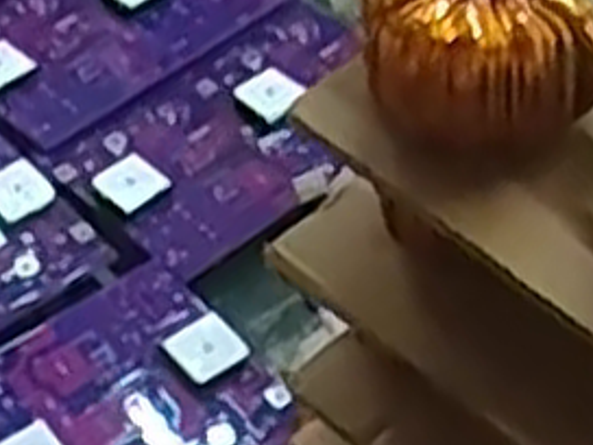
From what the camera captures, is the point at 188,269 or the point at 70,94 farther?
the point at 70,94

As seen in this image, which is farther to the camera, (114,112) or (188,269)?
(114,112)

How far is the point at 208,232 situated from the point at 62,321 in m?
0.088

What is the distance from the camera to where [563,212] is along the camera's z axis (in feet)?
1.291

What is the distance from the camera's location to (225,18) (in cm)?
90.7

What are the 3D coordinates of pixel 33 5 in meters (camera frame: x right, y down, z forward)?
(-0.154, -0.127, 0.916)

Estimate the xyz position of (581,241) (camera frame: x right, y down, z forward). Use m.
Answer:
(0.071, 0.005, 0.389)

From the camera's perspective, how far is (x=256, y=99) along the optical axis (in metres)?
0.853

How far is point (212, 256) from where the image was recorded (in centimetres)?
77.8

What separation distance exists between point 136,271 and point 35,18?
210 mm

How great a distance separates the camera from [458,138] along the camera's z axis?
15.51 inches

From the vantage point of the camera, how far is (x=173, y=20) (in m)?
0.904

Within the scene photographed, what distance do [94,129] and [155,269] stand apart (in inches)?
4.45

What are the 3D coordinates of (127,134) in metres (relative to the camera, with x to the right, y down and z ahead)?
(-0.092, -0.048, 0.845)

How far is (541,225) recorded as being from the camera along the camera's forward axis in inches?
15.46

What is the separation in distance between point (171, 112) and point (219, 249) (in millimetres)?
108

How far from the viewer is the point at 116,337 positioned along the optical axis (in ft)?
2.448

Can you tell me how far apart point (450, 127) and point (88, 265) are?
0.417m

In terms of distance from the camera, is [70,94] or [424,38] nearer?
[424,38]

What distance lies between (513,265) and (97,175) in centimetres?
45.5

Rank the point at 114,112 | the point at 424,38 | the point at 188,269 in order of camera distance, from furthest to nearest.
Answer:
the point at 114,112 → the point at 188,269 → the point at 424,38

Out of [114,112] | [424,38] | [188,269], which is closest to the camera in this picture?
[424,38]

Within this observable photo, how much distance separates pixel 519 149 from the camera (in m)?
0.396
